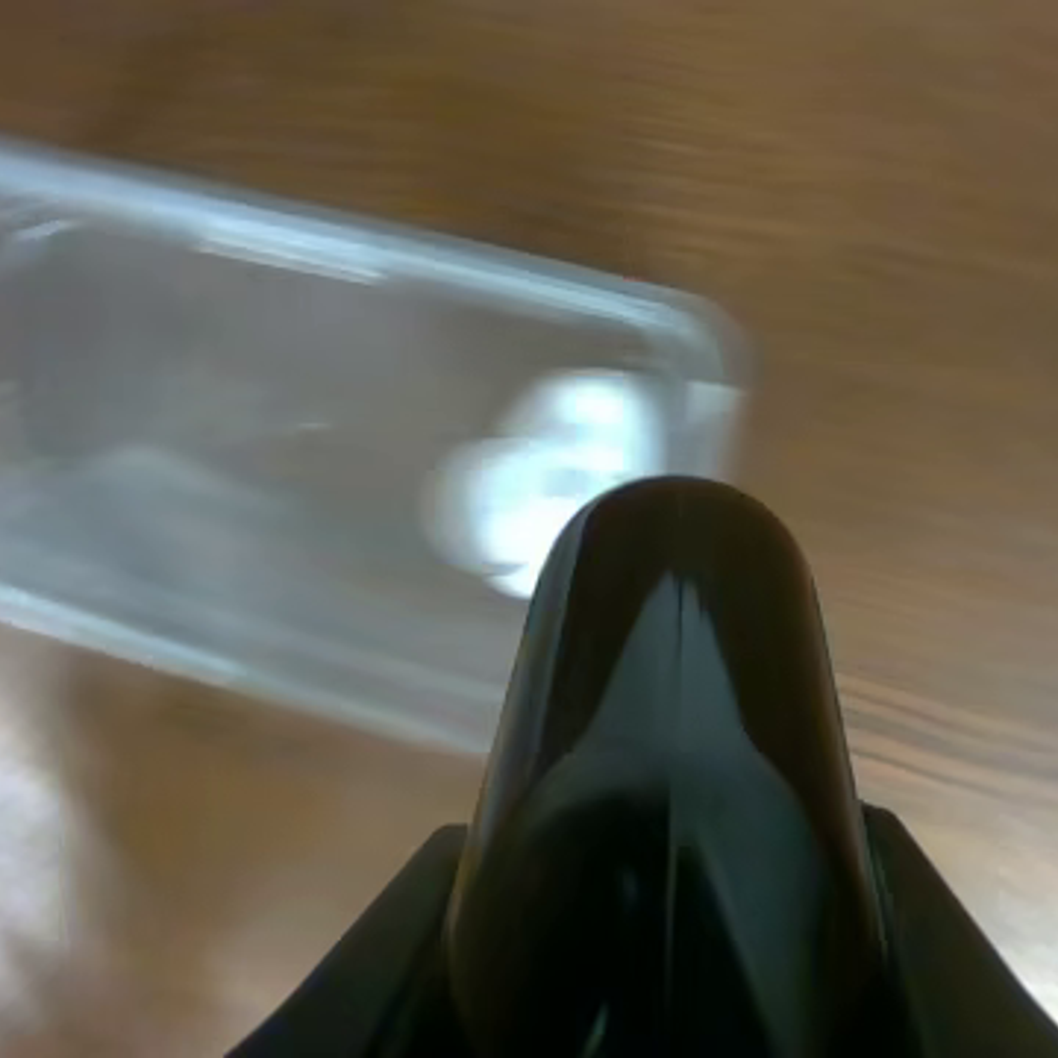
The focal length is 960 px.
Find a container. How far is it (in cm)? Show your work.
Pixel: (201, 421)
Edge pixels: (128, 657), (235, 193)
Span in the image = sqrt((235 - 128)**2 + (657 - 193)**2) = 476 px
Actual span ~ 19.7 cm
Distance = focal length * actual span / span in the image = 960 * 19.7 / 476 = 39.7 cm
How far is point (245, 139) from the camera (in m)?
0.363
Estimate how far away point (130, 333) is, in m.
0.383
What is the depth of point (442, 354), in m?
0.357
